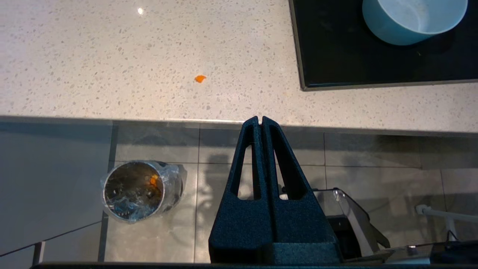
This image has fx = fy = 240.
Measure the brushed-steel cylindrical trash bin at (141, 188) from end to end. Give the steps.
True span ≈ 18.7 cm
Endpoints: (132, 160), (150, 215)
Span in pixels = √((150 - 132)² + (215 - 160)²) = 58 px
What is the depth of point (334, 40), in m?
0.321
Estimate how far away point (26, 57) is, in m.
0.281
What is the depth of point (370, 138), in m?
1.197
